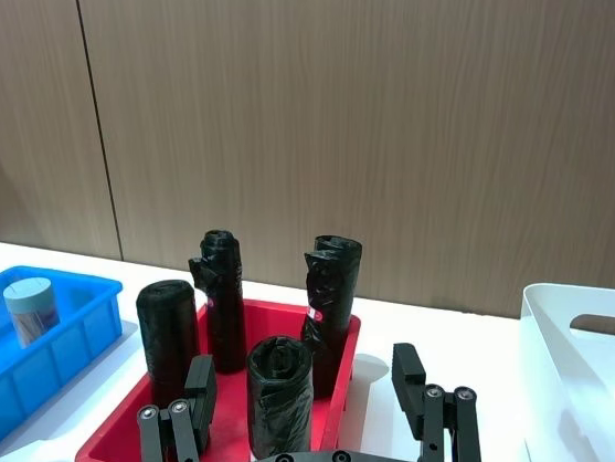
The extra depth of point (172, 164) over point (596, 199) is 144 mm.
In this photo, of point (157, 340) and point (608, 74), the more distant one is point (608, 74).
The camera depth at the cotton swabs at (31, 306) is 482 mm.
The depth of point (42, 179) is 735 mm.
The distance between the camera and point (120, 224) comes out to 726 mm.
Measured point to point, point (120, 224) and the cotton swabs at (31, 306) are 262 mm apart.
In camera coordinates, point (432, 364) has a depth of 508 mm.
